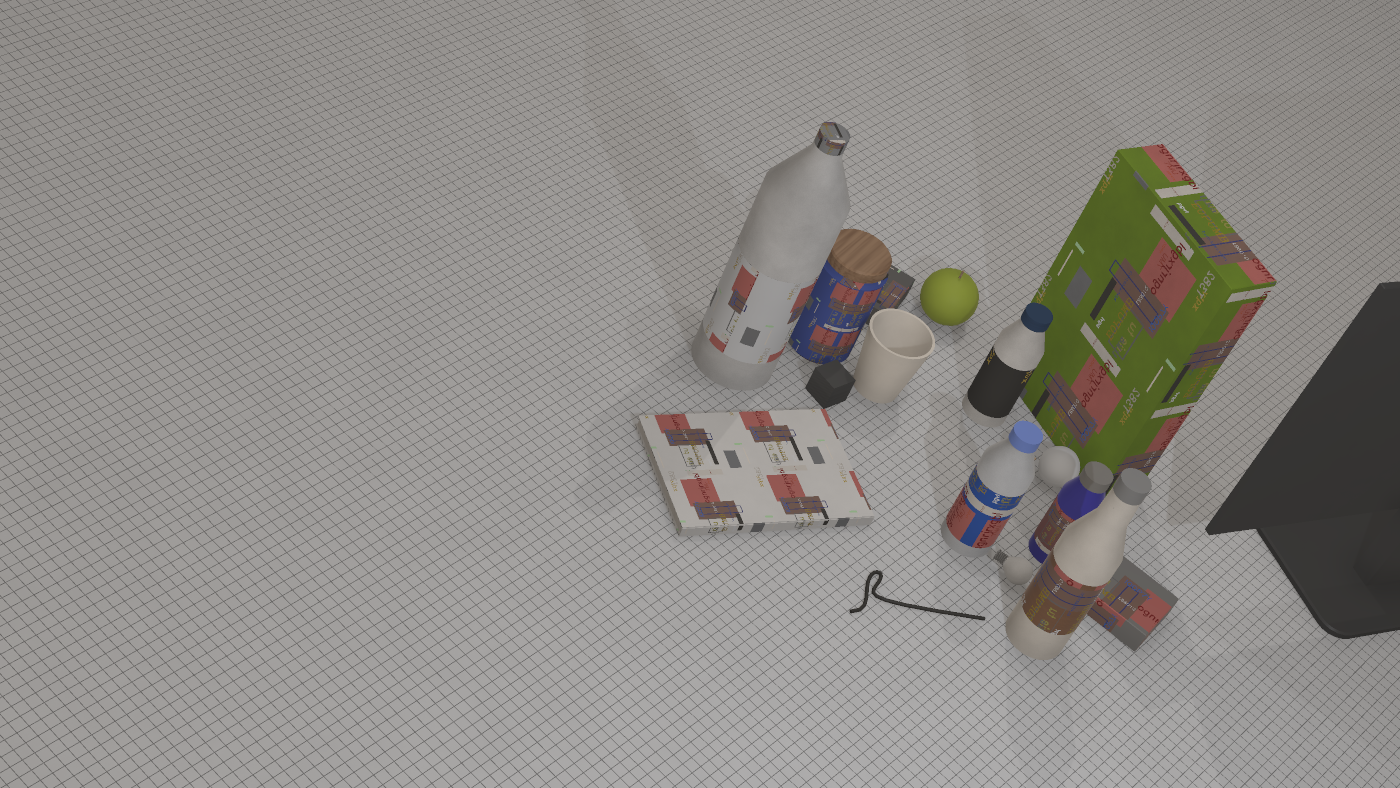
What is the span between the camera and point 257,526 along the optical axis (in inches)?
80.28

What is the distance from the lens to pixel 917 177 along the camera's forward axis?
269.1cm

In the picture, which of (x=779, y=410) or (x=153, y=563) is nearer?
(x=153, y=563)

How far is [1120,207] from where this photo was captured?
7.550ft

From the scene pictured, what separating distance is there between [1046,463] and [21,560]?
1.022 meters

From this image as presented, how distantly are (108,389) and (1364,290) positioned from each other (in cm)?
152.7

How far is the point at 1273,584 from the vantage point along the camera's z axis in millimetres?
2397

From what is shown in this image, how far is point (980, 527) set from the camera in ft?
7.402

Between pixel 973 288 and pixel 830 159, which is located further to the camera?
pixel 973 288

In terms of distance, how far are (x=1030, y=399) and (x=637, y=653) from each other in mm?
607

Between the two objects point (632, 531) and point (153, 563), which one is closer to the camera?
point (153, 563)

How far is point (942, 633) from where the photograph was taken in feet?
7.234

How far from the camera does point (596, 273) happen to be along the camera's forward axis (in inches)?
94.68

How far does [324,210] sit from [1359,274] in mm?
1284

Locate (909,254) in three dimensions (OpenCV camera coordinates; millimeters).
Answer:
(234, -156, 2587)

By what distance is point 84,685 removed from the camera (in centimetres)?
187.3

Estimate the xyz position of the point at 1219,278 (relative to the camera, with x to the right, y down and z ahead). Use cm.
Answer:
(49.4, -11.0, 220.1)
